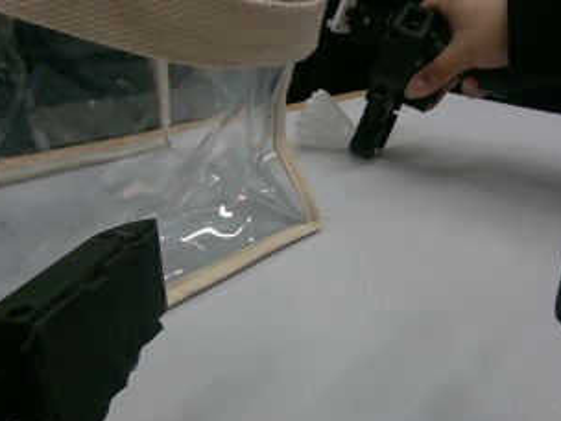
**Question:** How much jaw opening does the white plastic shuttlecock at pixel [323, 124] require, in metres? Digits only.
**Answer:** 0.05

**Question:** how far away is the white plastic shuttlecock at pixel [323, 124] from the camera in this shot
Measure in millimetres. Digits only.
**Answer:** 420

